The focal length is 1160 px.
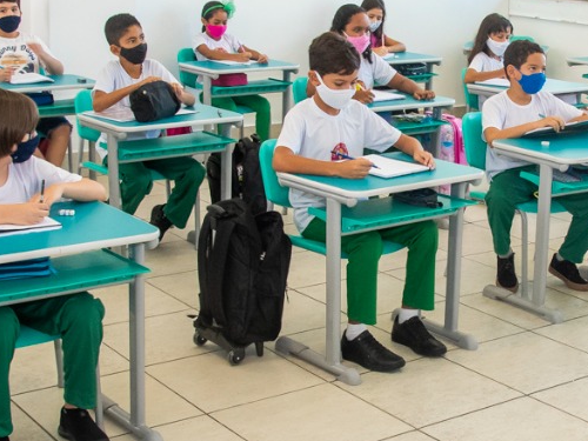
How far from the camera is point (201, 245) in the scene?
14.4ft

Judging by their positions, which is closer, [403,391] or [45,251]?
[45,251]

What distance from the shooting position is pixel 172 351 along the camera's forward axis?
184 inches

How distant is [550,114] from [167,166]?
75.0 inches

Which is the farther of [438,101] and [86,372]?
[438,101]

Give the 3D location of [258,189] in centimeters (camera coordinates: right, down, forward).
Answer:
(-14, -12, 476)

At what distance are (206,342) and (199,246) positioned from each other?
0.52m

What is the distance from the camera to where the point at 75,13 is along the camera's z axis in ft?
24.5

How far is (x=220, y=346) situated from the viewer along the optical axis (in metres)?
4.62

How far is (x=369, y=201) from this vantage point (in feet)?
15.1

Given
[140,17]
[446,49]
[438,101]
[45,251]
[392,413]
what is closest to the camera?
[45,251]

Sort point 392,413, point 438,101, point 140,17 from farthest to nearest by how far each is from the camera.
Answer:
point 140,17 > point 438,101 > point 392,413

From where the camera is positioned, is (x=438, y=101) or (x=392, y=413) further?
(x=438, y=101)

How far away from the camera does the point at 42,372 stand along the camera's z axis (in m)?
4.45

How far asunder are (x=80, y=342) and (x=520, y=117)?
240cm

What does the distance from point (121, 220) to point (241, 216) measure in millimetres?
687

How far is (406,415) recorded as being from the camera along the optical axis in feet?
13.2

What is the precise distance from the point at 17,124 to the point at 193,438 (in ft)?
3.79

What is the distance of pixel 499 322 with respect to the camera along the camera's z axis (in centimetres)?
499

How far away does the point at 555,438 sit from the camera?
3826 millimetres

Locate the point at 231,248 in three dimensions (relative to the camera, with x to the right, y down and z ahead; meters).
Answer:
(-0.23, 0.10, 4.31)

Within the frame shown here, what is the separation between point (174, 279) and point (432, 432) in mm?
2058

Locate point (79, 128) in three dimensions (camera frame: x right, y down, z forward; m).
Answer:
(-1.06, -0.46, 5.99)
